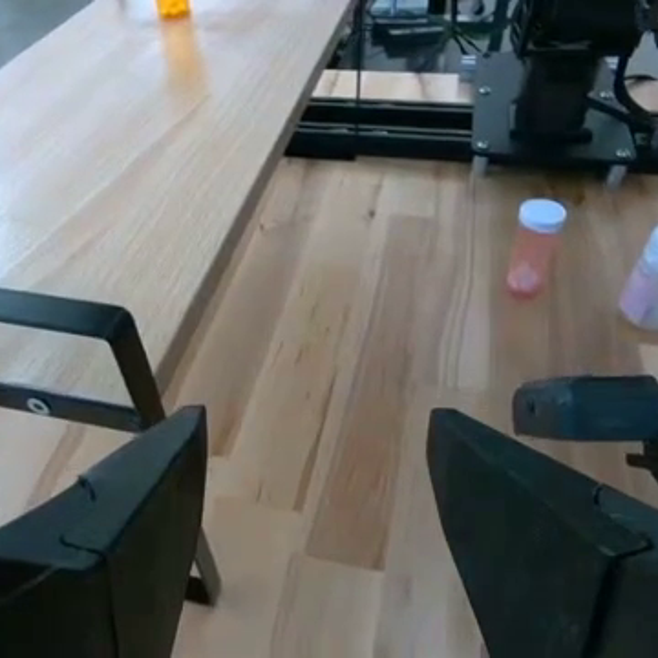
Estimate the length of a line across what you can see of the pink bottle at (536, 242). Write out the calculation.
True span ≈ 6.4 cm
Edge pixels: (528, 296), (544, 199)
Span in the image = √((544 - 528)² + (296 - 199)²) = 98 px
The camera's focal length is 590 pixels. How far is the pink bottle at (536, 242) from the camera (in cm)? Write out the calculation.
Depth = focal length · true span / span in the image = 590 · 6.4 / 98 = 38.5 cm
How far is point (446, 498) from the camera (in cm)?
9.6
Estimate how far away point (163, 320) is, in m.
0.191
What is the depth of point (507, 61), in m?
0.592
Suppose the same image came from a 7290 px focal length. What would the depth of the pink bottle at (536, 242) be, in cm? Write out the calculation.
Depth = focal length · true span / span in the image = 7290 · 6.4 / 98 = 476.1 cm
